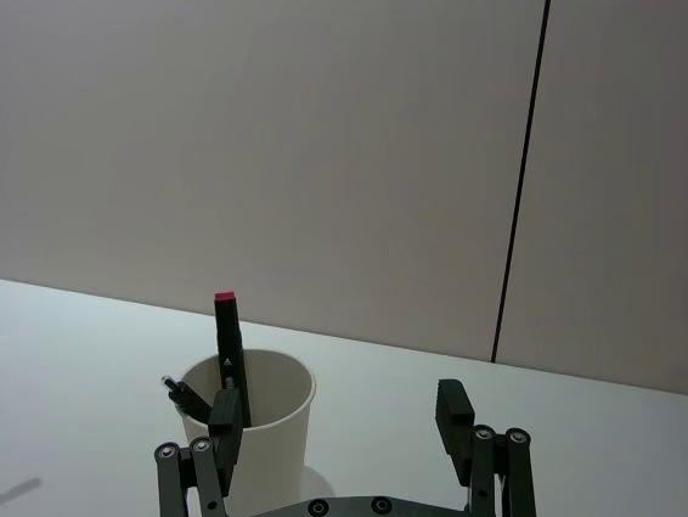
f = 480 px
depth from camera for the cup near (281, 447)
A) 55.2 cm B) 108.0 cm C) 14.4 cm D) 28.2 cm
D
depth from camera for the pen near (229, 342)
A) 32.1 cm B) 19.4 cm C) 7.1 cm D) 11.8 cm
A
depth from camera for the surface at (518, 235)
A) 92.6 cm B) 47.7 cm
B
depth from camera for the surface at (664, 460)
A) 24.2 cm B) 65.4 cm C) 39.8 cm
C
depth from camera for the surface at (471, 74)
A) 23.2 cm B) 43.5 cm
B
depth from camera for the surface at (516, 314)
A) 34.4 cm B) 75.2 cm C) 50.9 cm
C
